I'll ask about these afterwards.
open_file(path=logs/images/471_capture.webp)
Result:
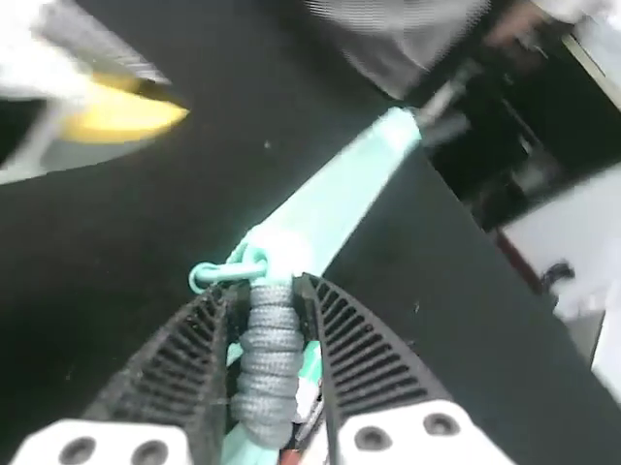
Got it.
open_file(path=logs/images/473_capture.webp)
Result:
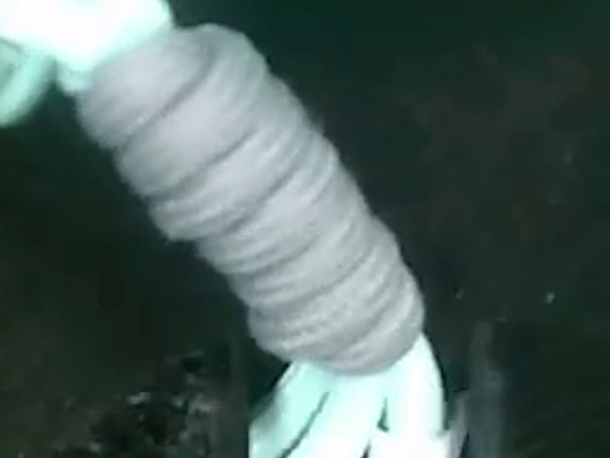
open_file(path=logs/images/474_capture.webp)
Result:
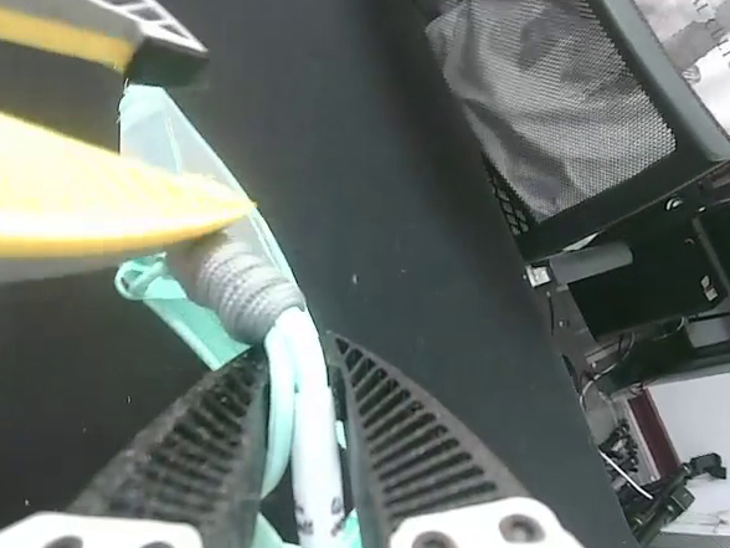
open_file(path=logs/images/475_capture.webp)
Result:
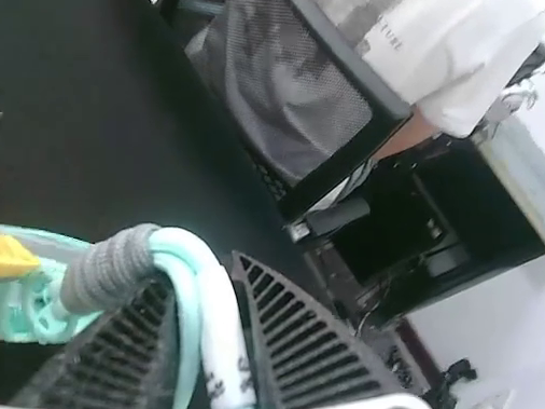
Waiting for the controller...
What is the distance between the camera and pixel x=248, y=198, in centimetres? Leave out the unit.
57.2
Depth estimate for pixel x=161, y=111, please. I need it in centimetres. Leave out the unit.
55.8
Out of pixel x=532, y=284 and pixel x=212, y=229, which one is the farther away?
pixel x=532, y=284
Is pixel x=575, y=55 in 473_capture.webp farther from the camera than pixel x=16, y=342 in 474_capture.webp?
No.
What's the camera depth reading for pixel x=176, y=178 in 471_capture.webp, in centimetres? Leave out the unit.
32.2
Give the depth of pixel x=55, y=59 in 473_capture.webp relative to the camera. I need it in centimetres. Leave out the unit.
8.5
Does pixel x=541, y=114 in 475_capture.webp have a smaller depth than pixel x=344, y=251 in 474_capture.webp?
No.
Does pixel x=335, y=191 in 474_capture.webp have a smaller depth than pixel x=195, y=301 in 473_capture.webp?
No.
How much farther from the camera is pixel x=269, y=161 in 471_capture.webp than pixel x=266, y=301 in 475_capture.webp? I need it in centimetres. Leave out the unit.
26.9
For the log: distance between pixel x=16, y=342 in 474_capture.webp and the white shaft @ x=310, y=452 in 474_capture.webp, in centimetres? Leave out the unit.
24.6
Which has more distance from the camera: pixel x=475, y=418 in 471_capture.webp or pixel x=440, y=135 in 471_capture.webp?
pixel x=440, y=135 in 471_capture.webp
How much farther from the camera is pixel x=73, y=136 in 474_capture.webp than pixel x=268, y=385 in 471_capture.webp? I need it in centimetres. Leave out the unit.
21.7
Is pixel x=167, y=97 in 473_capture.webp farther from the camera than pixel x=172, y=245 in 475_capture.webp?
No.
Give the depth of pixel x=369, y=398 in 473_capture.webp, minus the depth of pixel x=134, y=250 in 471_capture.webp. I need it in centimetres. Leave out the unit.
-17.0
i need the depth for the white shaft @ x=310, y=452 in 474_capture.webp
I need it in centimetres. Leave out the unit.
10.6
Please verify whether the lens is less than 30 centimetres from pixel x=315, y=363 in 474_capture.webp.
Yes.
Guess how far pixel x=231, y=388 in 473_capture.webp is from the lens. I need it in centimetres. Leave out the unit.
11.7
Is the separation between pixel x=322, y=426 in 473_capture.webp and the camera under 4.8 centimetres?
No.
